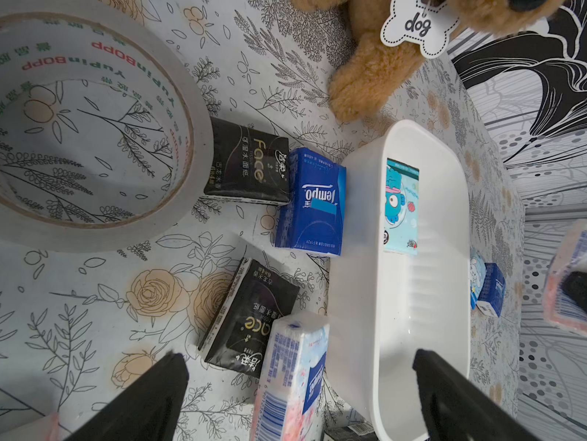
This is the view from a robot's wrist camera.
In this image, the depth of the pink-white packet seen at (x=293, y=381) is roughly 149 millimeters.
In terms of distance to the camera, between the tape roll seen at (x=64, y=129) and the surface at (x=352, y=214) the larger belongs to the surface at (x=352, y=214).
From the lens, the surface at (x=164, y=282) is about 154 millimeters away.
